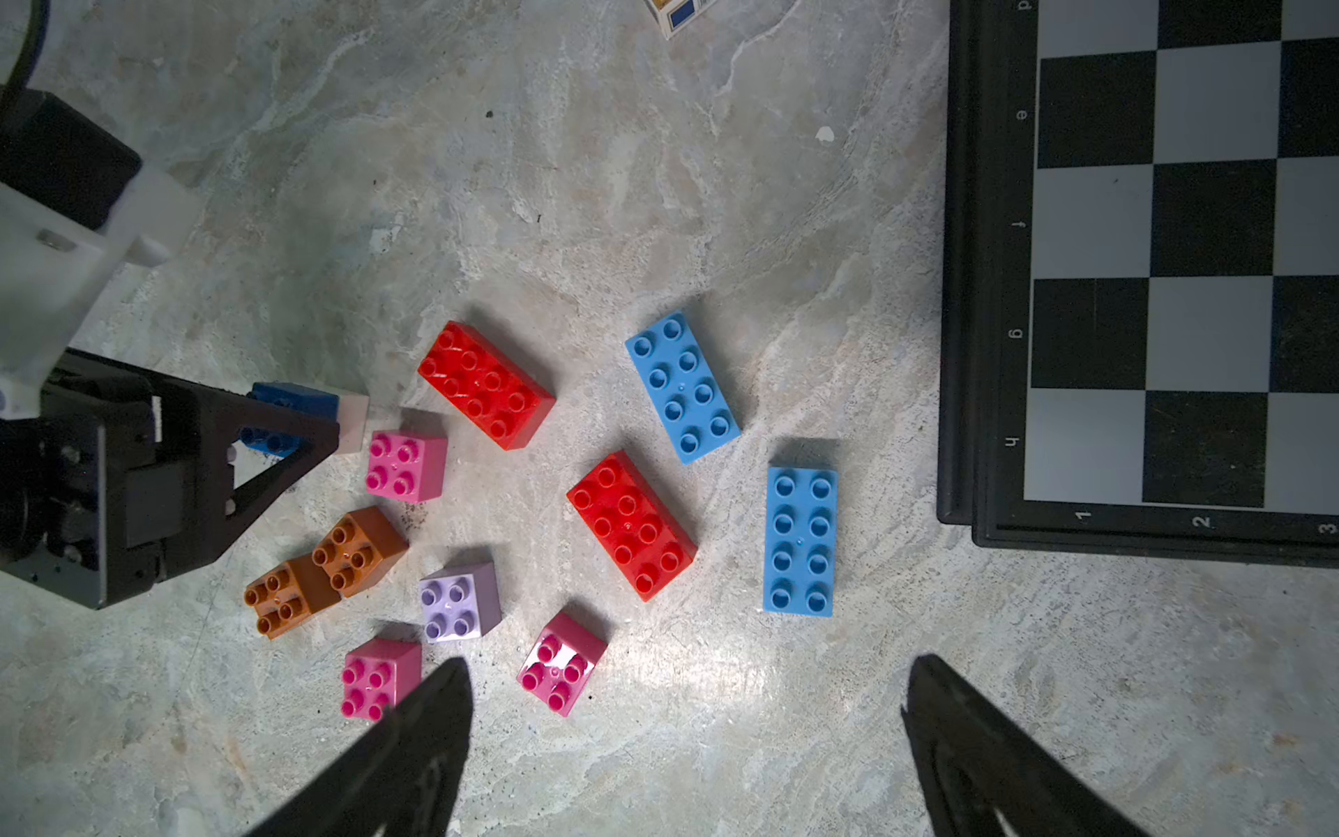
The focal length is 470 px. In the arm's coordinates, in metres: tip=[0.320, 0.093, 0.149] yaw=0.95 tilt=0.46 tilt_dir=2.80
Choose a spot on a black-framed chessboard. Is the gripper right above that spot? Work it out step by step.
Black-framed chessboard: at (1160, 290)
Where the gripper would land: (724, 514)
Gap right in the picture ≈ 0.162 m
Gap up in the picture ≈ 0.091 m
Picture right, in the arm's axes = (cos(yaw), sin(yaw)) = (cos(0.95), sin(0.95)) = (0.582, 0.813)
Picture up, in the arm's axes = (-sin(yaw), cos(yaw)) = (-0.813, 0.582)
Move = gap right × picture right + gap up × picture up = 0.162 × (0.582, 0.813) + 0.091 × (-0.813, 0.582) = (0.020, 0.185) m
Target = tip + move = (0.320, 0.093) + (0.020, 0.185) = (0.340, 0.278) m
Distance to move = √(0.020² + 0.185²) = 0.186 m
Lined up (within 0.02 m)? 0.186 ≥ 0.02, so no
